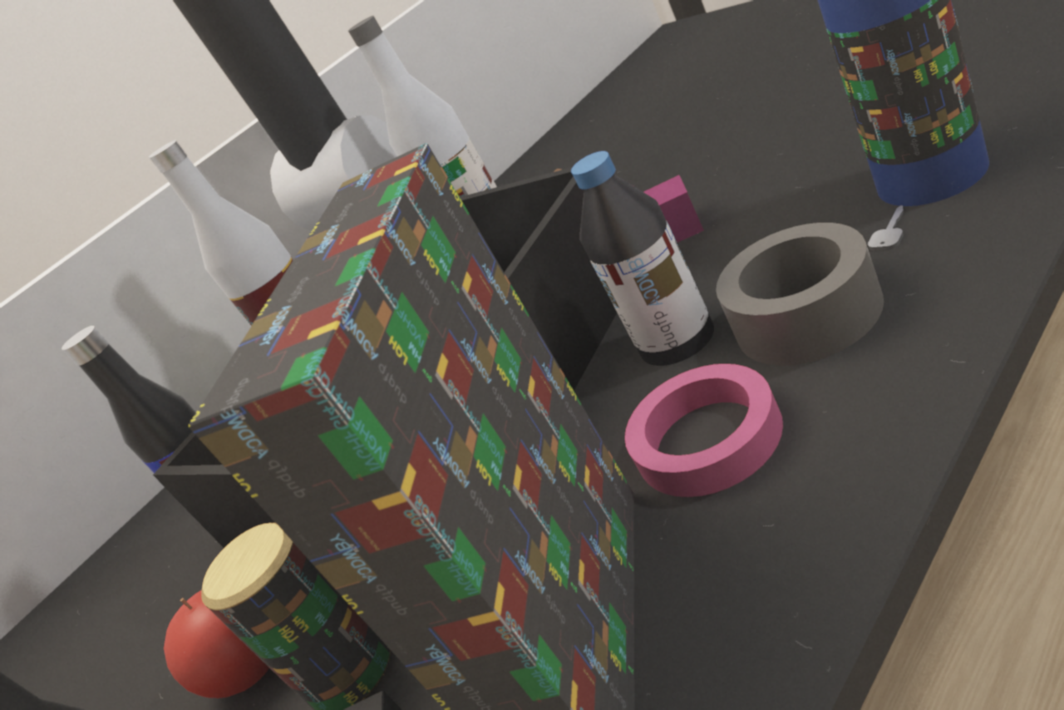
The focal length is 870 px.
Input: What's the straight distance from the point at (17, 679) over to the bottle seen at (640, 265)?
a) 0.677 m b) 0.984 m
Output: a
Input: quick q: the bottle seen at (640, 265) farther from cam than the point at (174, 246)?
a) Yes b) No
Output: b
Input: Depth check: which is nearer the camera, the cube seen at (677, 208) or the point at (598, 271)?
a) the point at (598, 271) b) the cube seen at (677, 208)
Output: a
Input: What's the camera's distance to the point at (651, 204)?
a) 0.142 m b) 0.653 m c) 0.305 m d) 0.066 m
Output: b
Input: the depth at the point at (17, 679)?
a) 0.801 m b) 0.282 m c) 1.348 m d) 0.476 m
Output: a
